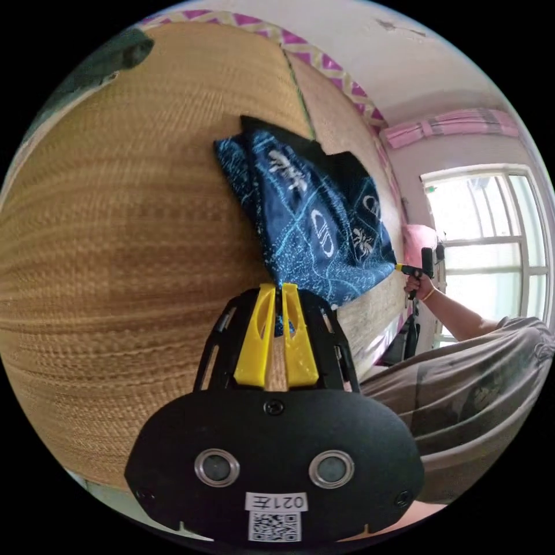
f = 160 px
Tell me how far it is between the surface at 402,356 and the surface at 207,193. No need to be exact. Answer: 2177 millimeters
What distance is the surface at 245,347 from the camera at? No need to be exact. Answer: 75 millimeters
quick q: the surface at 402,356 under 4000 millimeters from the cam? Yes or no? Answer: yes
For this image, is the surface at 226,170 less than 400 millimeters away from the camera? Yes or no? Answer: yes
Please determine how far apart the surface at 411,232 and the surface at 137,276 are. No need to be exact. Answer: 1528 millimeters
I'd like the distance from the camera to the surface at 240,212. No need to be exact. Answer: 221 millimeters
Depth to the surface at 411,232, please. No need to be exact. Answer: 1004 millimeters
